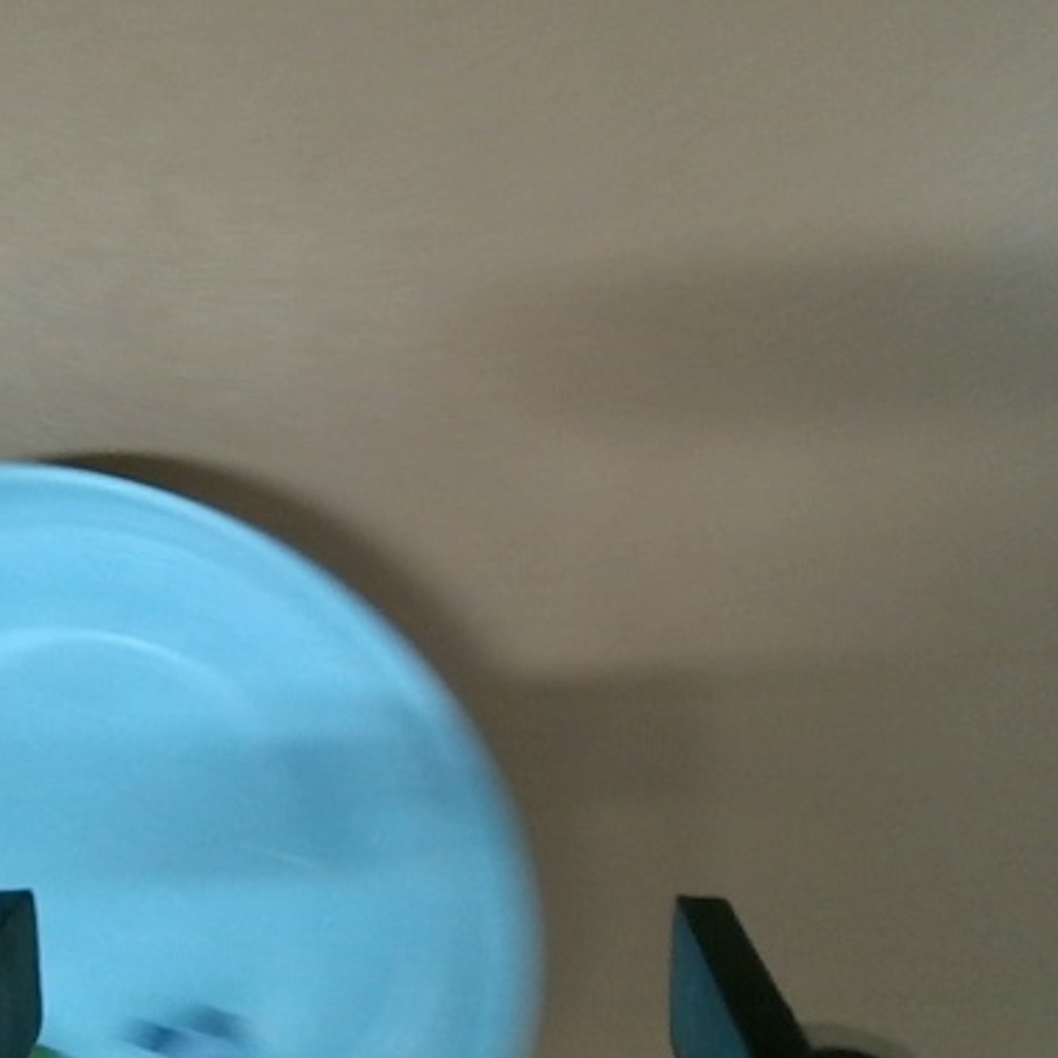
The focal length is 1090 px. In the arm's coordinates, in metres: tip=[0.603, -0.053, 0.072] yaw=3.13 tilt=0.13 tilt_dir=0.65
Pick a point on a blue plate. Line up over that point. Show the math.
Blue plate: at (68, 688)
Spot straight below the gripper: (406, 787)
Offset right in the image ≈ -0.075 m
Offset up in the image ≈ 0.019 m
Image right, in the arm's axes = (cos(yaw), sin(yaw)) = (cos(3.13), sin(3.13)) = (-1.000, 0.012)
Image up, in the arm's axes = (-sin(yaw), cos(yaw)) = (-0.012, -1.000)
Move = offset right * image right + offset up * image up = -0.075 * (-1.000, 0.012) + 0.019 * (-0.012, -1.000) = (0.075, -0.020) m
Goal = tip + move = (0.603, -0.053) + (0.075, -0.020) = (0.678, -0.073) m
Distance to move = sqrt(0.075^2 + (-0.020)^2) = 0.078 m
Lined up to begin with (within 0.02 m)? 0.078 >= 0.02, so no
